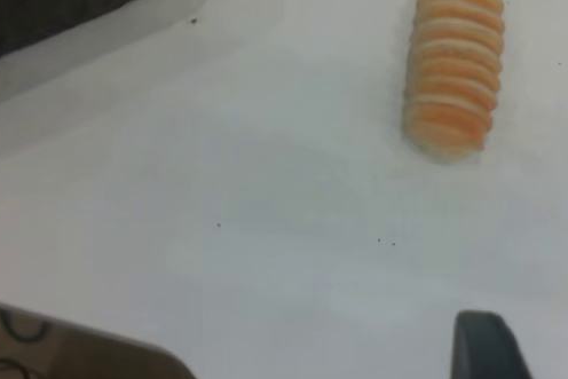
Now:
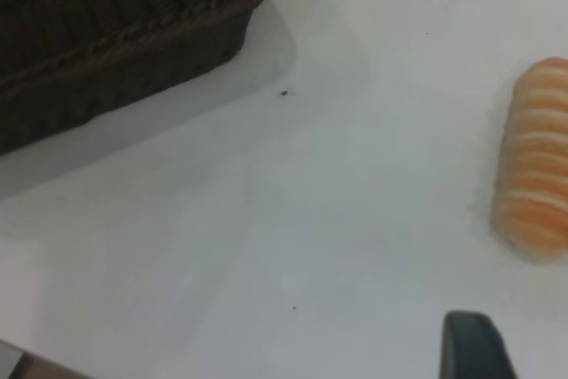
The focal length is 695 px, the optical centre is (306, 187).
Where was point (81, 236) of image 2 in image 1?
[0, 176]
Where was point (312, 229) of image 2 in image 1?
[233, 151]
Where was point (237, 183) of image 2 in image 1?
[155, 113]
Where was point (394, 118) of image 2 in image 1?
[305, 40]
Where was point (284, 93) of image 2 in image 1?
[194, 21]
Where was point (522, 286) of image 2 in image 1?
[435, 186]
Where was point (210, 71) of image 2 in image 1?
[117, 5]
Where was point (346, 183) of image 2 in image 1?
[263, 105]
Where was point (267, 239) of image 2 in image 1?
[190, 164]
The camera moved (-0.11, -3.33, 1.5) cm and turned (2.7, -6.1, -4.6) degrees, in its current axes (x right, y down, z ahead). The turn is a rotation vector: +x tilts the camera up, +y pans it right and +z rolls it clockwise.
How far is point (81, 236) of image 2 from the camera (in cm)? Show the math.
Same point in image 1: (0, 176)
Lens distortion: small
With the camera's turn undone = (0, 176) rotated by (-2.7, 6.1, 4.6) degrees = (85, 188)
Parallax in y = 188 - 236 = -48 px
Pixels from centre = 188 - 187 = 1 px
Depth = (focal length * move down - pixels from centre * move ahead) / parallax = (695 * (-3.33) - 1 * 1.5) / (-48) = (-2314.35 - 1.5) / (-48) = -2315.85 / (-48) = 48.2 cm
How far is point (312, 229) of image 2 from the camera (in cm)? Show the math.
Same point in image 1: (233, 151)
Lens distortion: small
With the camera's turn undone = (233, 151) rotated by (-2.7, 6.1, 4.6) degrees = (309, 181)
Parallax in y = 181 - 229 = -48 px
Pixels from centre = 181 - 187 = -6 px
Depth = (focal length * move down - pixels from centre * move ahead) / parallax = (695 * (-3.33) - (-6) * 1.5) / (-48) = (-2314.35 - (-9)) / (-48) = -2305.35 / (-48) = 48.0 cm
